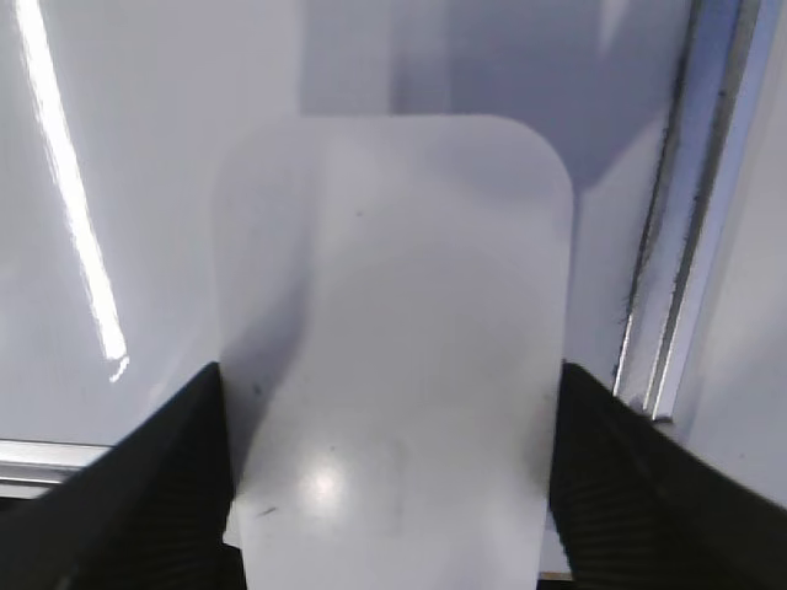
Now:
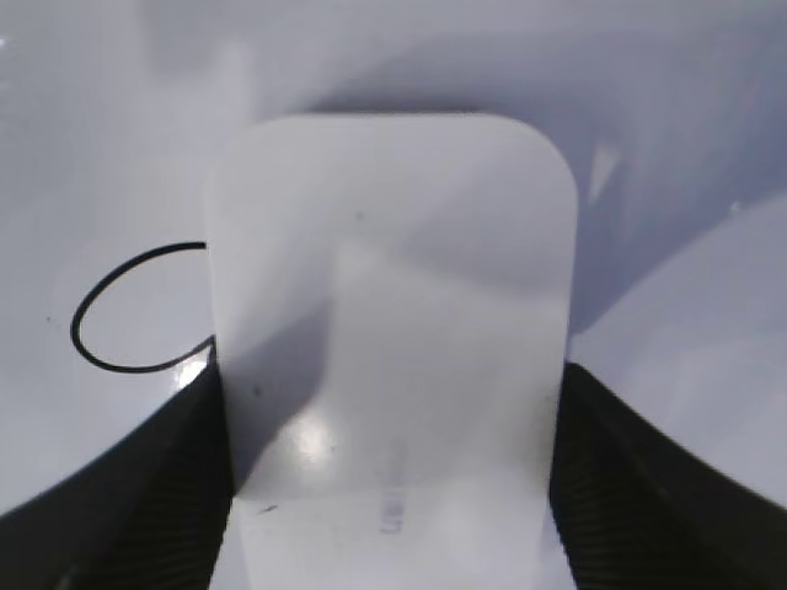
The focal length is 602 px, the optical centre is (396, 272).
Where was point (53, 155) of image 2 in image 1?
out of view
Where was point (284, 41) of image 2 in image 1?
out of view
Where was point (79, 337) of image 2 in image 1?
out of view
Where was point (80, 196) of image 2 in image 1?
out of view
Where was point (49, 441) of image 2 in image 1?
out of view
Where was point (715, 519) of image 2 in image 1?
on the gripper
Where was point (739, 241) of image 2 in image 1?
out of view
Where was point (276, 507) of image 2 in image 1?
moved
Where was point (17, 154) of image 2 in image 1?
out of view
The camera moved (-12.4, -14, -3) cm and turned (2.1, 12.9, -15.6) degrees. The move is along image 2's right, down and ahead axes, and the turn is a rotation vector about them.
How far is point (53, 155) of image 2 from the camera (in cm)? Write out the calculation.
Match in image 1: out of view, so can't triangulate
Depth by eye ≈ 12.5 cm
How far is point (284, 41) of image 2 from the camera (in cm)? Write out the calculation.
Match in image 1: out of view, so can't triangulate
Depth by eye ≈ 11.6 cm
